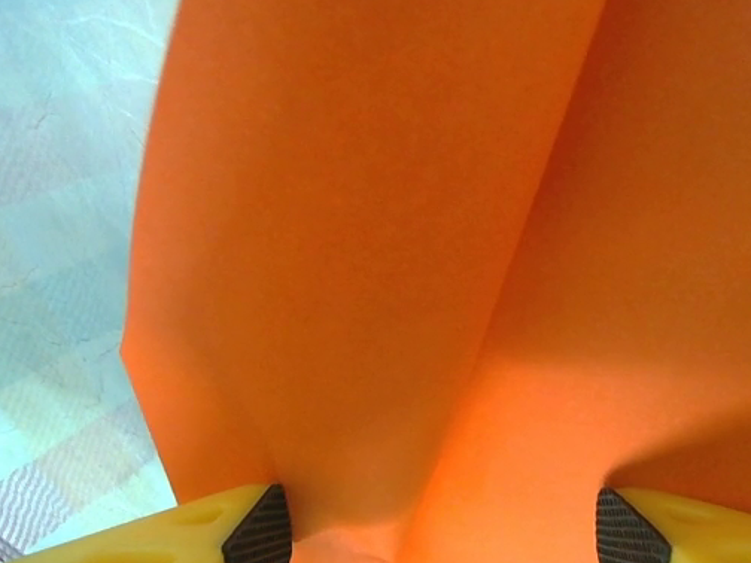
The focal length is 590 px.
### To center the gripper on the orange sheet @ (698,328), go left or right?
It's right for the orange sheet @ (698,328).

